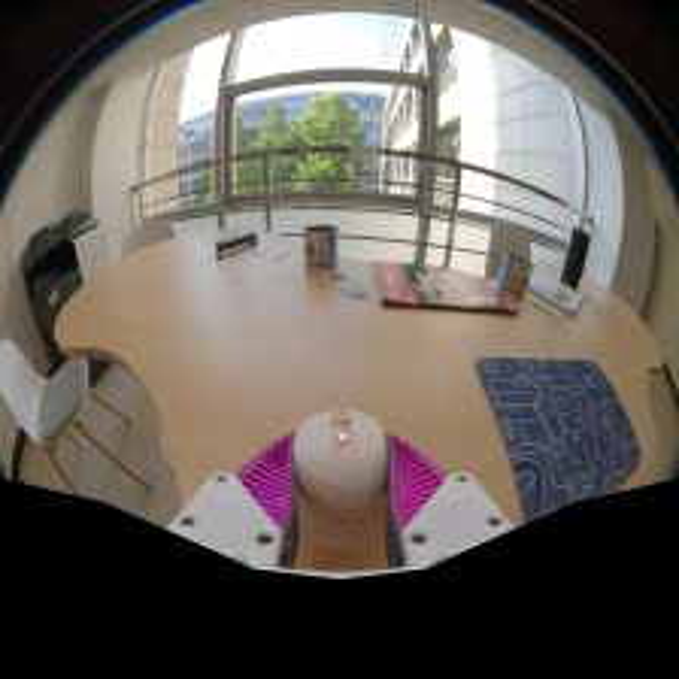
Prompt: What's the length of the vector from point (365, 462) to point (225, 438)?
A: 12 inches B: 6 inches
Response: B

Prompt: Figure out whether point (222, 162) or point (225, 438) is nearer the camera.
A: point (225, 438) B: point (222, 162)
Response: A

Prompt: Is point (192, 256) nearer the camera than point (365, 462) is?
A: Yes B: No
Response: B

